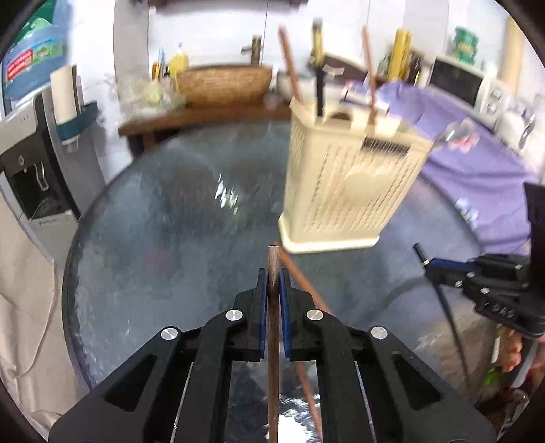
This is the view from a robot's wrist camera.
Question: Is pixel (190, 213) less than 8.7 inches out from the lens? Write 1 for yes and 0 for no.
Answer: 0

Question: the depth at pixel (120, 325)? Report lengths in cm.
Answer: Close to 15.6 centimetres.

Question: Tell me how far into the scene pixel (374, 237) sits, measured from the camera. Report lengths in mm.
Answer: Approximately 255 millimetres.

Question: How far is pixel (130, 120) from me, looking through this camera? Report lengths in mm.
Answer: 553 millimetres.

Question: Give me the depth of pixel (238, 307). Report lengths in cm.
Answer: The camera is 8.8 centimetres from pixel (238, 307).

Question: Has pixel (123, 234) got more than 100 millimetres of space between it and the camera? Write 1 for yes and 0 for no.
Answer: 1

